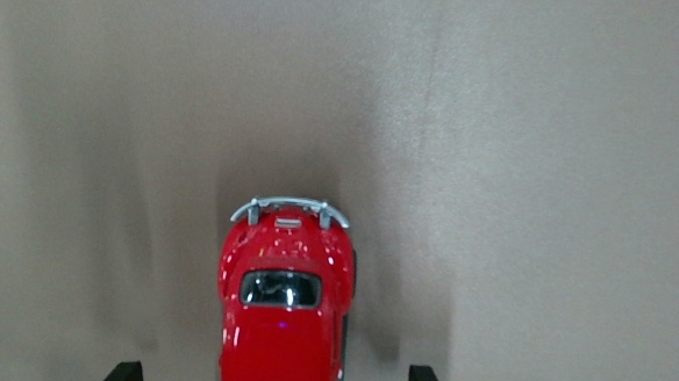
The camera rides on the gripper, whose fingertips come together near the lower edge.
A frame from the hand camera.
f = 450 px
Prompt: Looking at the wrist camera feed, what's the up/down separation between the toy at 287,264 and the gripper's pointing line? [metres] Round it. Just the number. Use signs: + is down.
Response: -0.05

